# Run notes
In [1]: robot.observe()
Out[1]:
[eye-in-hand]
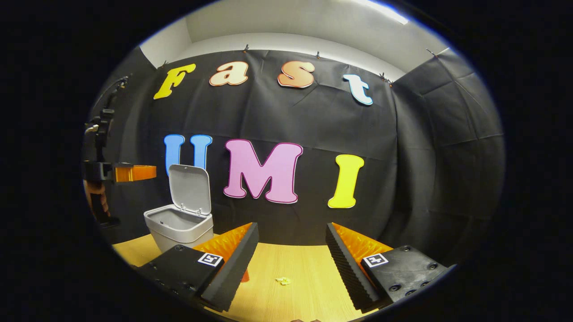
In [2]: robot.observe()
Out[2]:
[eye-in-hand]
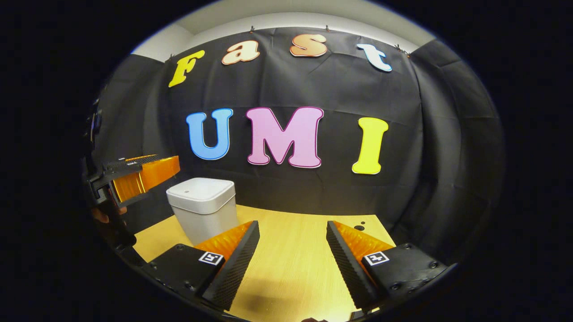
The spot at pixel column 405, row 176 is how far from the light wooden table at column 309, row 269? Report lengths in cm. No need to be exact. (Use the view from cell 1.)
88 centimeters

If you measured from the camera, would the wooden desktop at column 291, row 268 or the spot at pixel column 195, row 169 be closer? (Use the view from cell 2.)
the wooden desktop at column 291, row 268

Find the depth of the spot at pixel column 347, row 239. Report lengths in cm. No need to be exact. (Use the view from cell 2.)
10 centimeters

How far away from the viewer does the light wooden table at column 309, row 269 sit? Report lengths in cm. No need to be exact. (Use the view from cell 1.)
50 centimeters

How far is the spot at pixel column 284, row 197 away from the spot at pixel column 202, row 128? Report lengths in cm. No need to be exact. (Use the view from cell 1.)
64 centimeters

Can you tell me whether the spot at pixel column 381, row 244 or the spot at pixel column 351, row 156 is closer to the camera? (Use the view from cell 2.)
the spot at pixel column 381, row 244

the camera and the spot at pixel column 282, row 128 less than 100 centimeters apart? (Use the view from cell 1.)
yes

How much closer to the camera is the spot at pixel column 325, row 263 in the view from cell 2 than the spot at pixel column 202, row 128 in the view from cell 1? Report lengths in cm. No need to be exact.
29 centimeters

